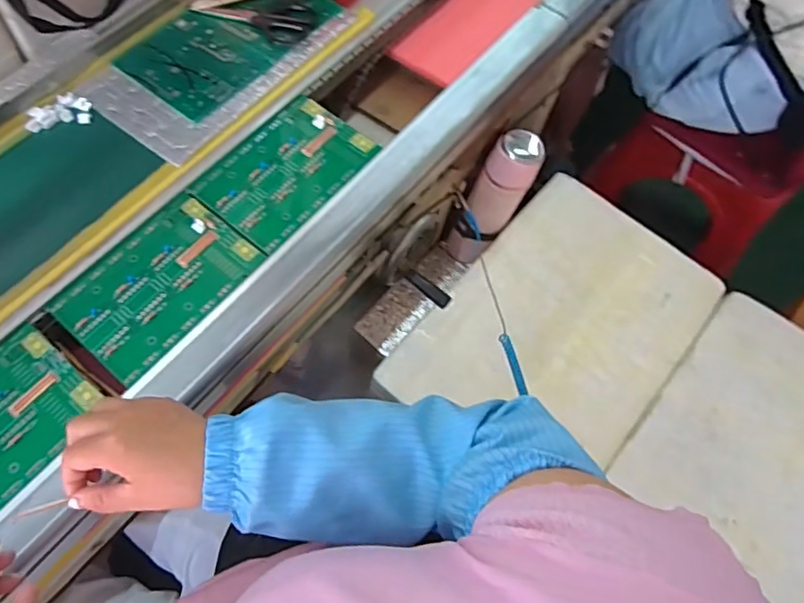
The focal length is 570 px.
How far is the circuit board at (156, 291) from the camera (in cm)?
55.5
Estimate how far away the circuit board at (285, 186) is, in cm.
61.0
